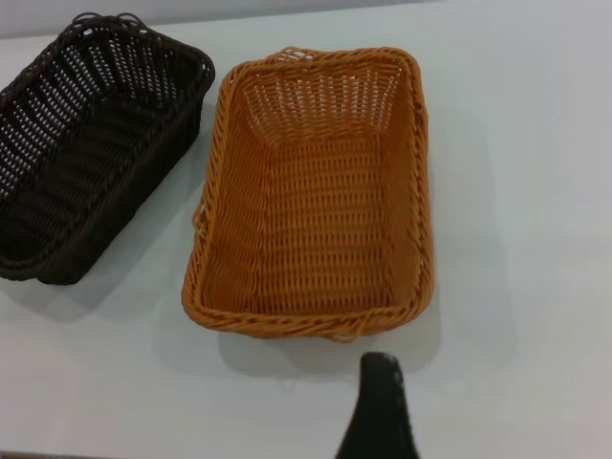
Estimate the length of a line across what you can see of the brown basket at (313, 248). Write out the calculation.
Actual span ≈ 18.8 cm
Opposite edges: (203, 194), (427, 194)
Span in the image = 427 − 203 = 224 px
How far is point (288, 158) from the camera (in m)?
0.609
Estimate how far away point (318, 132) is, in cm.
61.5
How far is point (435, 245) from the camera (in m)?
0.534
